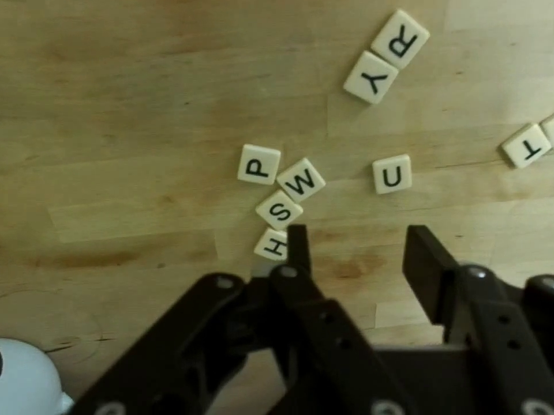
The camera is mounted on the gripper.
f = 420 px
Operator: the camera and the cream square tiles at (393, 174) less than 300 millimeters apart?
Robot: yep
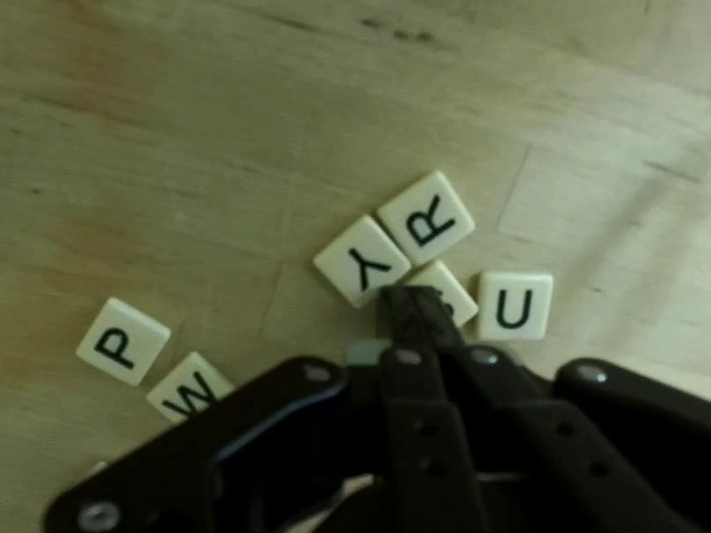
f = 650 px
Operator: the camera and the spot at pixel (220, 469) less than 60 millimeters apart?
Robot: nope
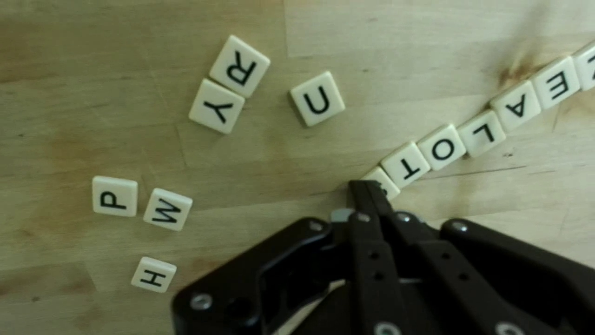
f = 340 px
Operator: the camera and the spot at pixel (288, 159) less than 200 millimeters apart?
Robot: yep
